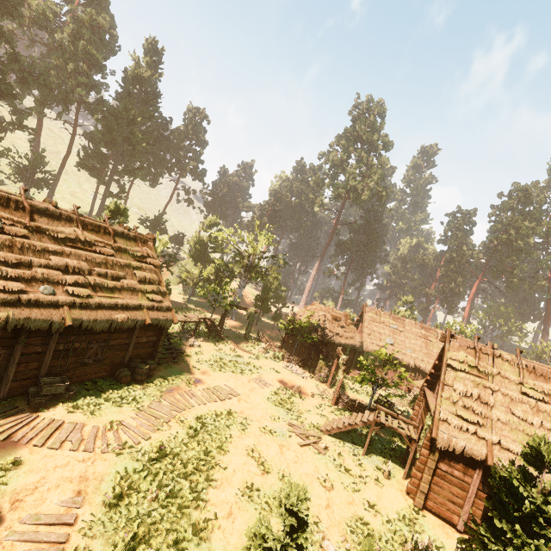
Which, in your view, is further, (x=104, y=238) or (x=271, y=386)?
(x=271, y=386)

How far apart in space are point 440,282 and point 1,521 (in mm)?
82776

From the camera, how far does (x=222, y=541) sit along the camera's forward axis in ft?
28.6

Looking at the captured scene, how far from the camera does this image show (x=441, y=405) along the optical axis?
1343 centimetres

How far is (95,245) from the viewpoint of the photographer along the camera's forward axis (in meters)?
14.9

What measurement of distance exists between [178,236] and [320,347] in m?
37.2

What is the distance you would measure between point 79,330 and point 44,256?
365 centimetres

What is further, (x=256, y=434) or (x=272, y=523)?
(x=256, y=434)

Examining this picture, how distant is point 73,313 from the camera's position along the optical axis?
39.7ft

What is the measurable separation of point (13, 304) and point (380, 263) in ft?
235

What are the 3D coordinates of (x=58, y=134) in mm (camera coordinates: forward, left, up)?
(76250, 59928, 38959)

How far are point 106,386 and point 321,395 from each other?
15.3 m

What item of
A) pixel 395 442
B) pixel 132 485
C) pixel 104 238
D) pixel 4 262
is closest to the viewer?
pixel 132 485

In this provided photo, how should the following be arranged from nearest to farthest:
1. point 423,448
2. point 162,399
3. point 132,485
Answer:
point 132,485 → point 423,448 → point 162,399

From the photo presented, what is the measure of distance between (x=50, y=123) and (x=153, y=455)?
10298cm

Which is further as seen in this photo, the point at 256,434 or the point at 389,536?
the point at 256,434

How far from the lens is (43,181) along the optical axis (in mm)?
37719

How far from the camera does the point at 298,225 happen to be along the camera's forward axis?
74812 millimetres

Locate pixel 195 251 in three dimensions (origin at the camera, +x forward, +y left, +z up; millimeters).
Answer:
(46531, 13450, 3999)

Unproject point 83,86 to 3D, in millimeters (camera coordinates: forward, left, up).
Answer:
(38344, 26781, 26301)

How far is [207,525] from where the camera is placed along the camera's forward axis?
8.96 meters

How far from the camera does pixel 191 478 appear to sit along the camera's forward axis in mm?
10320

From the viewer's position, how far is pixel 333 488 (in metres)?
12.4
